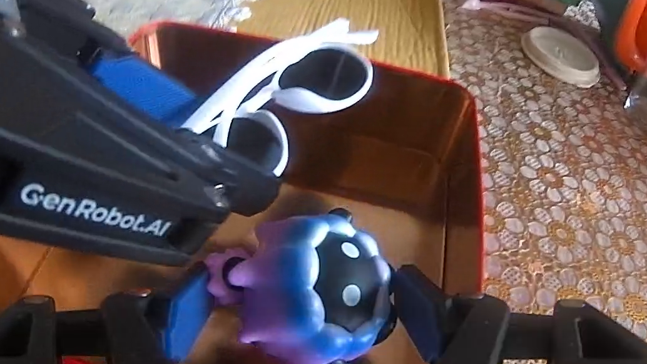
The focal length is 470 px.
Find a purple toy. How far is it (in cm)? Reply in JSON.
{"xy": [311, 297], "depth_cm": 11.6}
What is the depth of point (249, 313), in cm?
12.2
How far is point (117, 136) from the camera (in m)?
0.08
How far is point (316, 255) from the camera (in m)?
0.12
